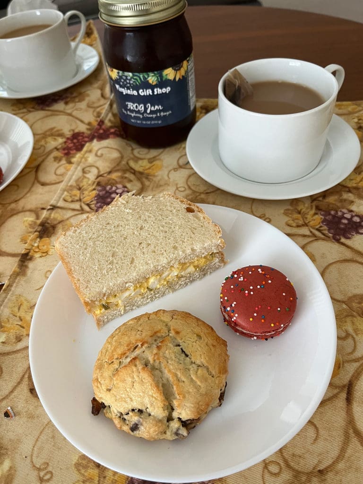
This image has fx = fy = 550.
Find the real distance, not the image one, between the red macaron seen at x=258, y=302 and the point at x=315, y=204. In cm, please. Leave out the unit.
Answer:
12.3
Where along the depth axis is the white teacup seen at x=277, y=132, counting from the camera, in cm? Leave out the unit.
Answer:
38.6
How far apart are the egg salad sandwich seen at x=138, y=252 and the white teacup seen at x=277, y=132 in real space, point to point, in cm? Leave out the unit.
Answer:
12.8
